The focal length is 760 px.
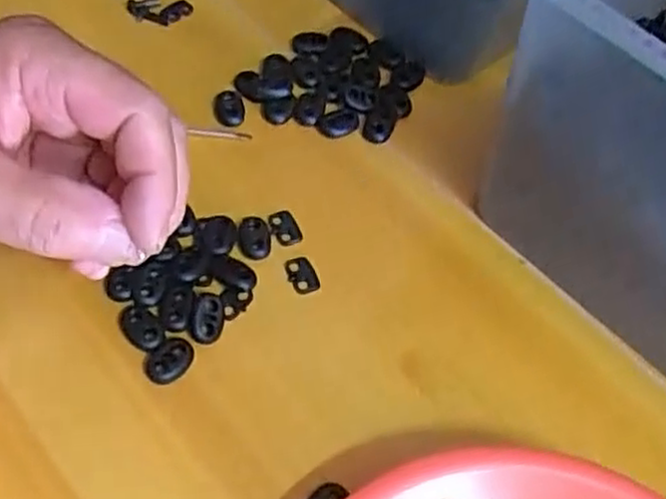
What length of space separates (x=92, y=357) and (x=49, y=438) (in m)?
0.04

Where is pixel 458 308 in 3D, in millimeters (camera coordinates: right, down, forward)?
(57, 27, 356)

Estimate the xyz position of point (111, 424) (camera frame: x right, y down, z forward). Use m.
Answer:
(-0.089, 0.070, 0.297)

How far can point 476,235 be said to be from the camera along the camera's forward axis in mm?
373

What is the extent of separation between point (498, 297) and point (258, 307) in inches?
4.37

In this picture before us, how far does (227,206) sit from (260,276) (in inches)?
1.64

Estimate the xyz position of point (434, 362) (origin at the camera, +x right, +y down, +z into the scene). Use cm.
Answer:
(4.4, 5.0, 34.4)

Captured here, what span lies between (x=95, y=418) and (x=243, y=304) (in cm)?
8.0

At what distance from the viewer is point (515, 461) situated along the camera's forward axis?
296 mm

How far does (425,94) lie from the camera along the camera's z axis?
16.72 inches

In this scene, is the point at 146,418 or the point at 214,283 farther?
the point at 214,283

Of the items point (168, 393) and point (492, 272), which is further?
point (492, 272)

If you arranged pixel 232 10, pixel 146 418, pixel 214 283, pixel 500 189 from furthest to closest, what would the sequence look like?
pixel 232 10
pixel 500 189
pixel 214 283
pixel 146 418

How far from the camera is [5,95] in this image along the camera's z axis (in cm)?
22.2

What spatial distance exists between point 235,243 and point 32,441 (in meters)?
0.12

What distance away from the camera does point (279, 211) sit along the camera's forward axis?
0.37m

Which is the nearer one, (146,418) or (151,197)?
(151,197)

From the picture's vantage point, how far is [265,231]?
1.164ft

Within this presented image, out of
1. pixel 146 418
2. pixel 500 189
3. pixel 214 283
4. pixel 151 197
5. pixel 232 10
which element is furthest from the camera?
pixel 232 10

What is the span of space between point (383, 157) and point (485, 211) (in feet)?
0.19

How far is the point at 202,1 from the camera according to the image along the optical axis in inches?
17.78

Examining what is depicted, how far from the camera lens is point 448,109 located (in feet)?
1.36

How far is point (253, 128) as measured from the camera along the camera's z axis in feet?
1.29
